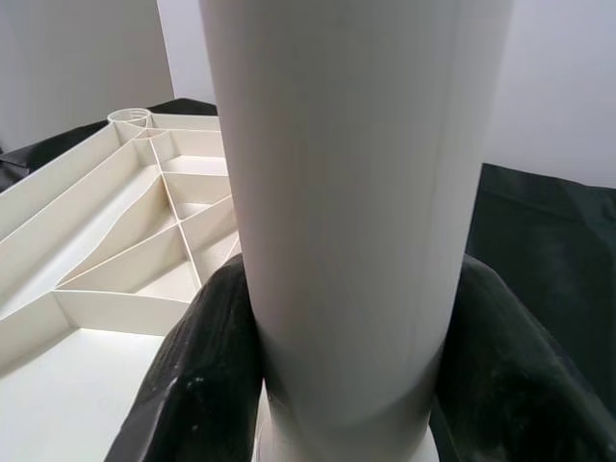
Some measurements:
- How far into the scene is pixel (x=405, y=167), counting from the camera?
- 0.050 m or so.
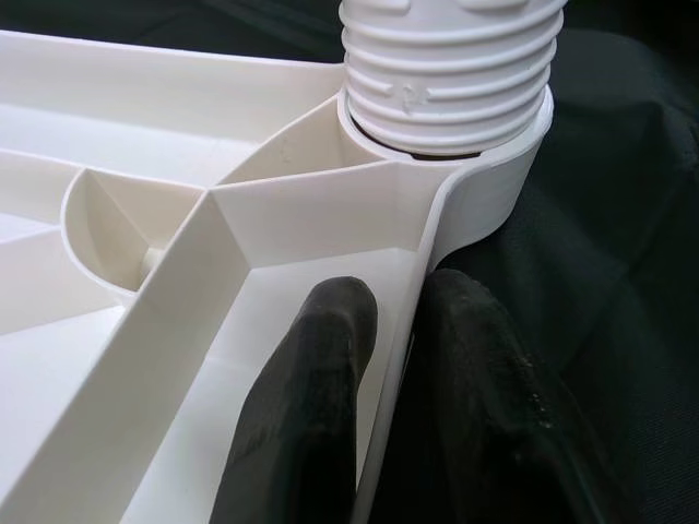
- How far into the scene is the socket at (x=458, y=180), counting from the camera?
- 0.111 m or so.
